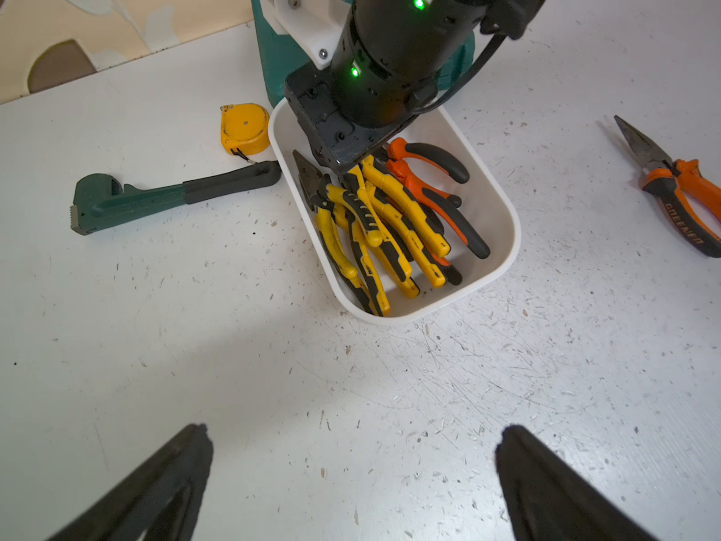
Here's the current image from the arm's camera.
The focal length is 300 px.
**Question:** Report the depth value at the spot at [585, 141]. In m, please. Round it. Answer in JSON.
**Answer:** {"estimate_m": 0.35}

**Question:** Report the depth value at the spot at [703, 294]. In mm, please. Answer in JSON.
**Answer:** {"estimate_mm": 287}

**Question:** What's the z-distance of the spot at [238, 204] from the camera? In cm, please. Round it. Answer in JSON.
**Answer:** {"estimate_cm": 34}

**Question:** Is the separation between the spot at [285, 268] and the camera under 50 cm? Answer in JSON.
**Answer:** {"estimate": true}

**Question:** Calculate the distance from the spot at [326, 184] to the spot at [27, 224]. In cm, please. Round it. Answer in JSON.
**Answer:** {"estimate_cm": 35}

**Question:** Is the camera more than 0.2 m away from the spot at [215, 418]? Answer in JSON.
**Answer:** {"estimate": true}

